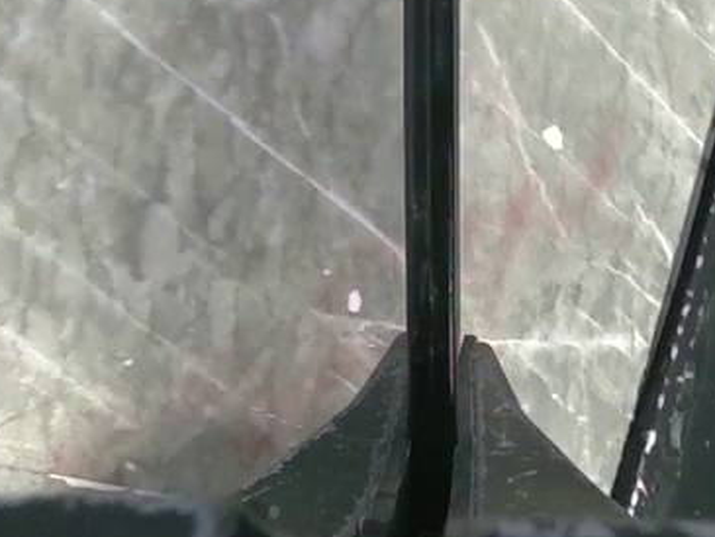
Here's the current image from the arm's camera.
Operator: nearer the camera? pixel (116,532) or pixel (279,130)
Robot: The nearer one is pixel (116,532).
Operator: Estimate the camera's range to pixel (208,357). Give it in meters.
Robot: Depth: 0.316 m.
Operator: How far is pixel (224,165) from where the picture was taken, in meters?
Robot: I'd say 0.314 m.
